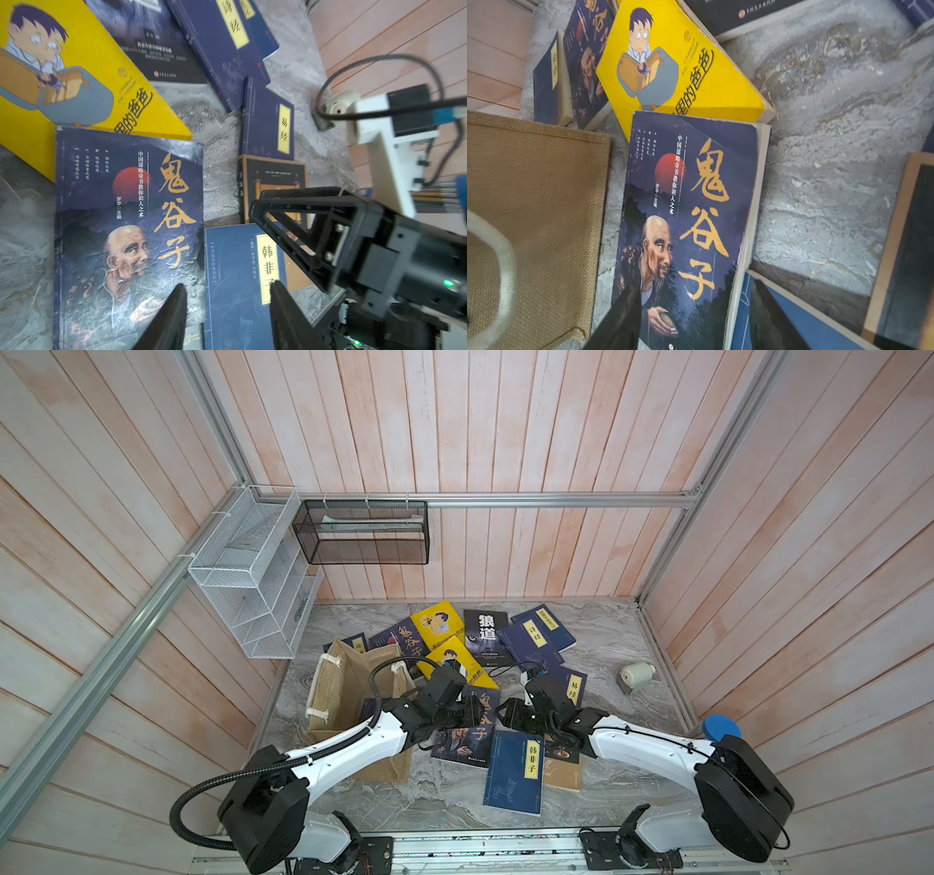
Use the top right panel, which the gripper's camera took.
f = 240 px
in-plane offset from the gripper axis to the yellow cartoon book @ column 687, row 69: 1 cm to the left, then 6 cm up.
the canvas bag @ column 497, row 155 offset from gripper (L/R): 20 cm to the left.
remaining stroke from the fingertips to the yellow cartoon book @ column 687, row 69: 18 cm.
